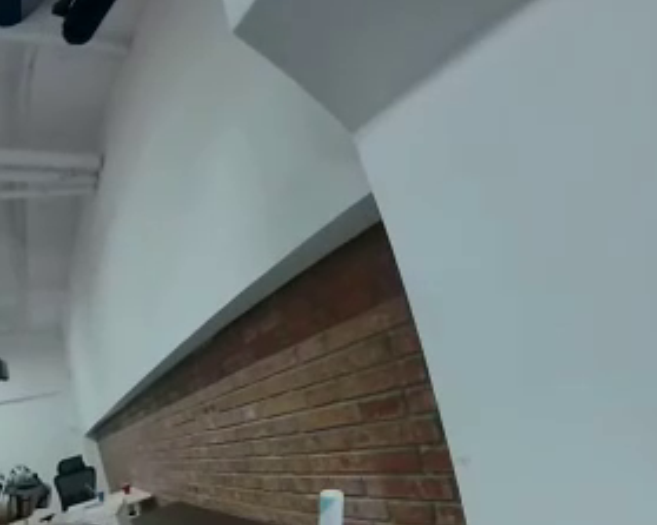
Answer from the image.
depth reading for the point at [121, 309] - 160 cm
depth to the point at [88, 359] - 257 cm
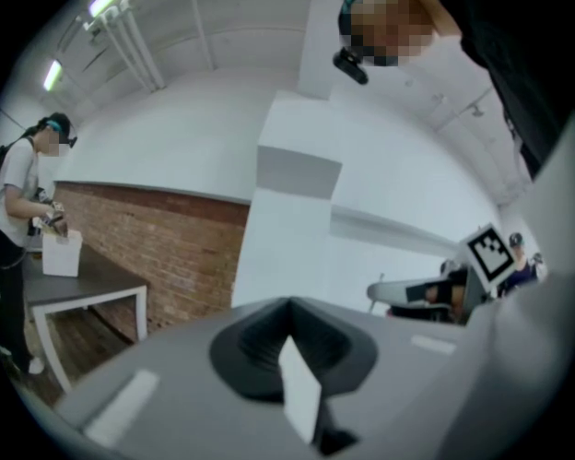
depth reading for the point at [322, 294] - 63 cm
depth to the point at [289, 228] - 66 cm
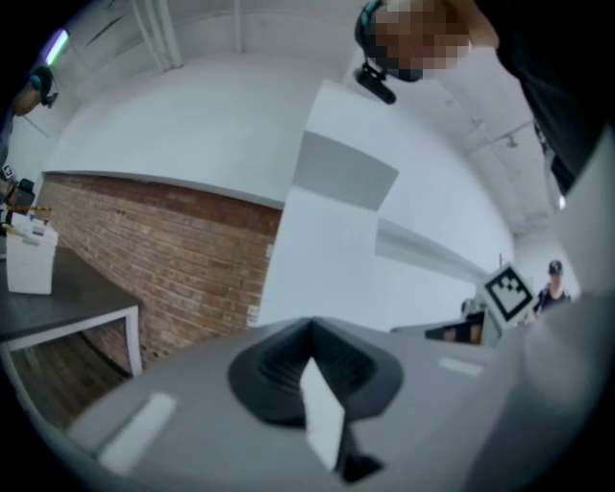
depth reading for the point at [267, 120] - 62 cm
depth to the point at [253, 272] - 66 cm
